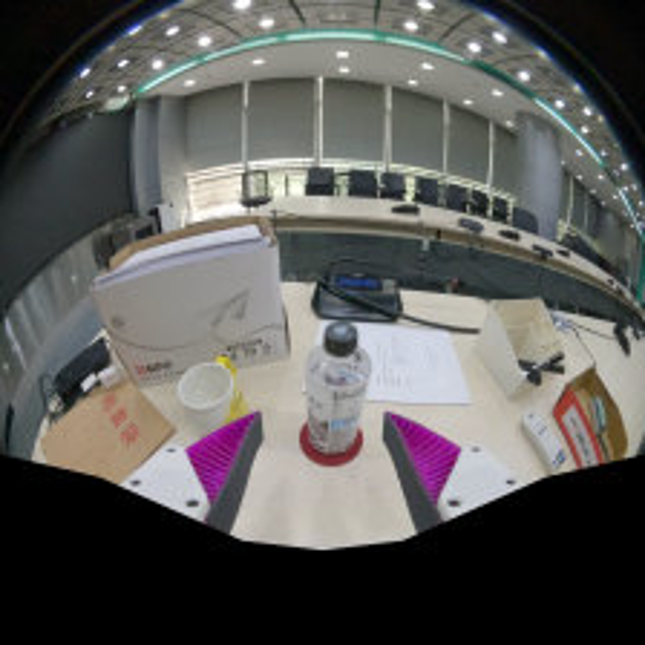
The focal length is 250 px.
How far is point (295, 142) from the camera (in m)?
3.744
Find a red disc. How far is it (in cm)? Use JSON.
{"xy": [318, 459], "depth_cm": 30.1}
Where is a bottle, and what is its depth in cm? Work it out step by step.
Pixel: (338, 372)
Endpoints: (306, 388), (367, 388)
Span in the image = 367 - 306 = 61 px
Actual span ≈ 5.9 cm
Depth = focal length * actual span / span in the image = 250 * 5.9 / 61 = 24.2 cm
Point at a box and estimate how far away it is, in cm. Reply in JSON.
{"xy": [159, 323], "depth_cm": 32.1}
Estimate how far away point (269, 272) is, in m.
0.345
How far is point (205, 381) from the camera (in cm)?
33.7
